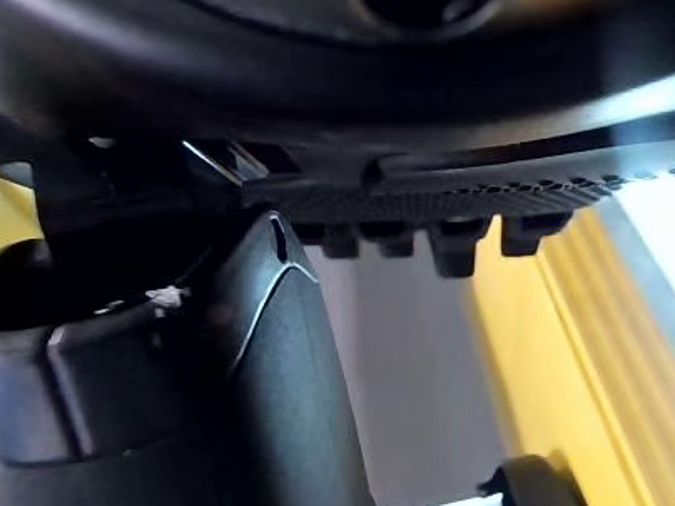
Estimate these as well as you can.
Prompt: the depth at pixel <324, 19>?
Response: approximately 5.3 cm

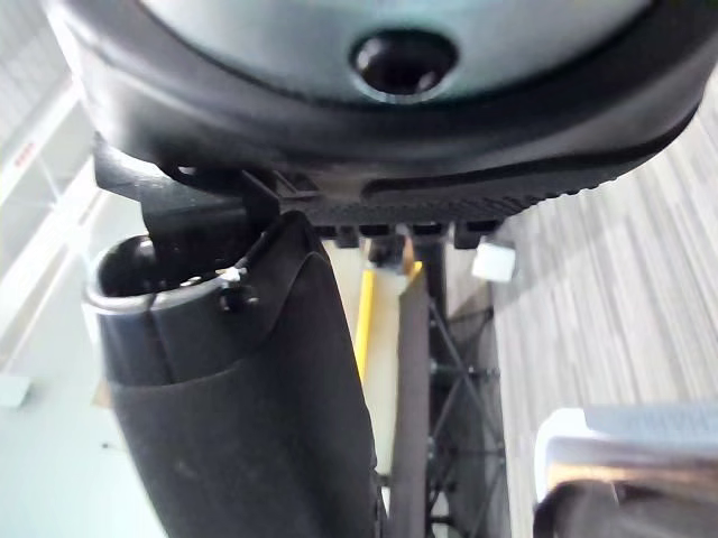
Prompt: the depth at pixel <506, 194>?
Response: approximately 7.0 cm

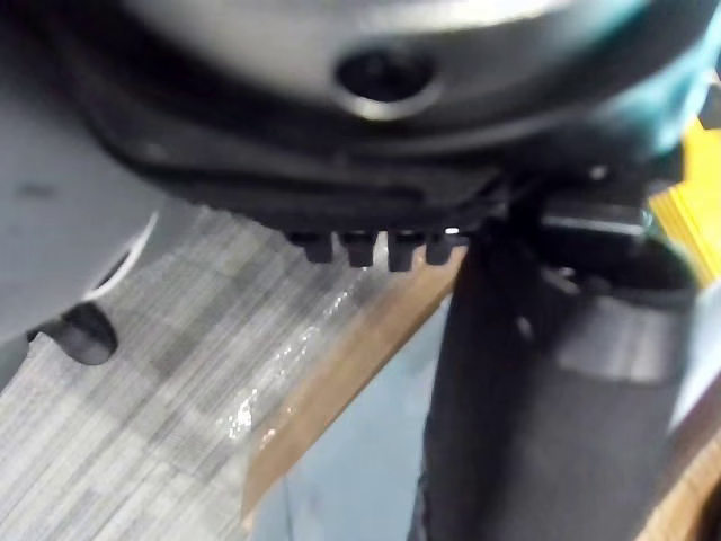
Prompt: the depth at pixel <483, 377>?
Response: approximately 5.7 cm

